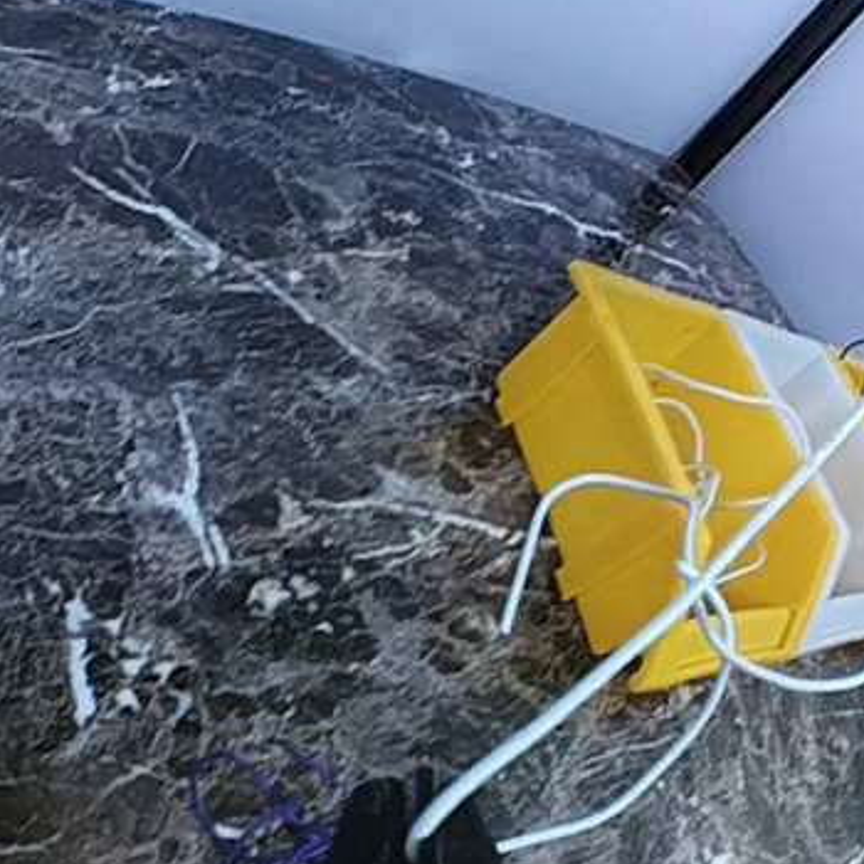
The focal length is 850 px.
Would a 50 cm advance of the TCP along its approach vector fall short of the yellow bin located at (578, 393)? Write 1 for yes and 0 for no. 0
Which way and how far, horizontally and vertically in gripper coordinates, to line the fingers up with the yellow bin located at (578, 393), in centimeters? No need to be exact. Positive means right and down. (+8, +7)
